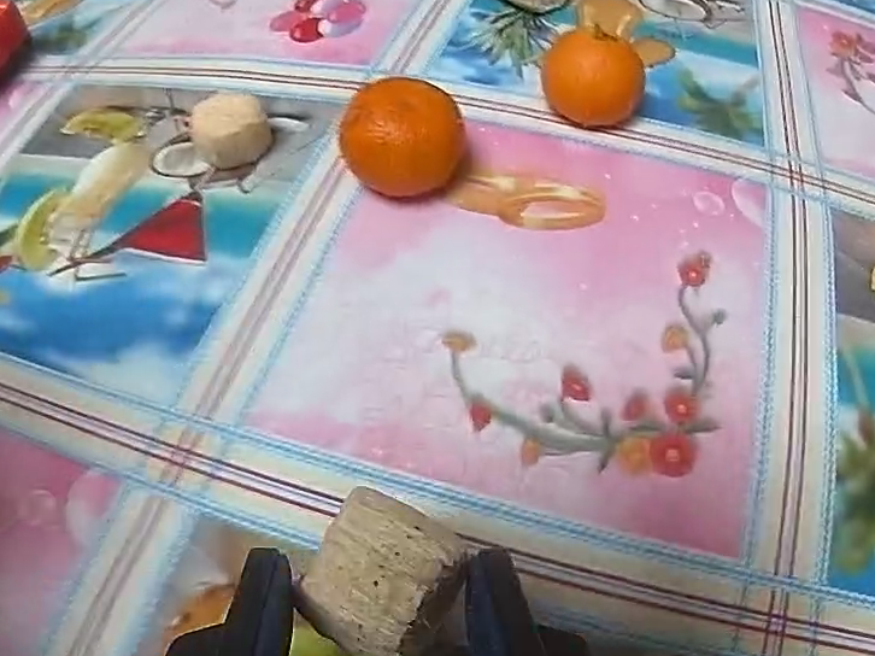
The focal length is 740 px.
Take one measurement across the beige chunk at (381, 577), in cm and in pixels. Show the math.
Real span ≈ 2.5 cm
Edge pixels: (342, 647), (419, 512)
Apparent span = √((419 − 342)² + (647 − 512)²) = 155 px
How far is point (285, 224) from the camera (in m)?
0.212
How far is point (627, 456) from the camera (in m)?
0.162
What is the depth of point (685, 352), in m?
0.175
